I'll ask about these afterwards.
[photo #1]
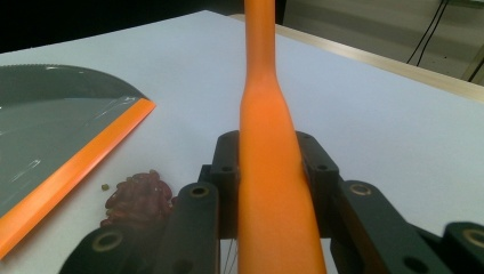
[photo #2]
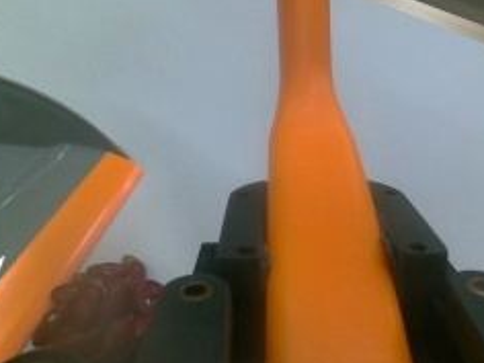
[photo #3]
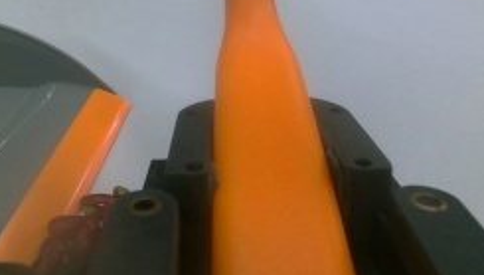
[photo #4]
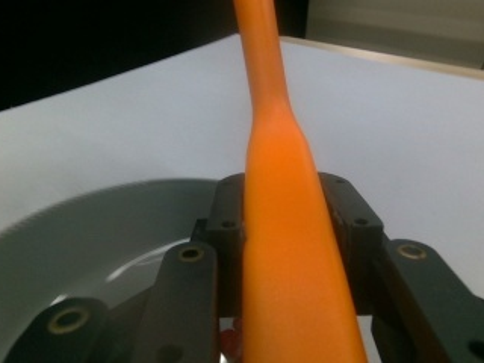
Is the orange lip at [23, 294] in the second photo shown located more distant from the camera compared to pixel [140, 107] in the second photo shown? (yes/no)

No

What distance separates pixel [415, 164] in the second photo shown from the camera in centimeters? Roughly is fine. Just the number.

21

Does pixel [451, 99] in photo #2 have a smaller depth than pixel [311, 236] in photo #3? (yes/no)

No

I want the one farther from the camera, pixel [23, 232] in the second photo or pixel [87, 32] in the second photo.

pixel [87, 32] in the second photo

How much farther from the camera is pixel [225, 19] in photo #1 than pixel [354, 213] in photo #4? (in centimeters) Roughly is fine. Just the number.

42

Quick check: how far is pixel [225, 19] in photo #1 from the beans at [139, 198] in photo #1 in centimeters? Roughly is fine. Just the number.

44

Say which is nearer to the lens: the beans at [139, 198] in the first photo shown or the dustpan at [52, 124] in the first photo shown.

beans

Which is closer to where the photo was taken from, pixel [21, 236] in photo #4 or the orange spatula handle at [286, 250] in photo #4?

orange spatula handle at [286, 250] in photo #4

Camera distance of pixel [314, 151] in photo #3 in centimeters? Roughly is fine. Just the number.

9

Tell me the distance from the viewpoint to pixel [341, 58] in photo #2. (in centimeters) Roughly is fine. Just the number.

29

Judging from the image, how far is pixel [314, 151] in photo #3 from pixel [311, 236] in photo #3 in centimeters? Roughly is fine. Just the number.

2

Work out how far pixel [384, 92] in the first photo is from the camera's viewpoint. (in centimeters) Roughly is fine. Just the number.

28

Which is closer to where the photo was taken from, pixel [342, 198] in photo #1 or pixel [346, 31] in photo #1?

pixel [342, 198] in photo #1

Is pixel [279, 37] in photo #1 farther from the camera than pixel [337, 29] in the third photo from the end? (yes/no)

Yes

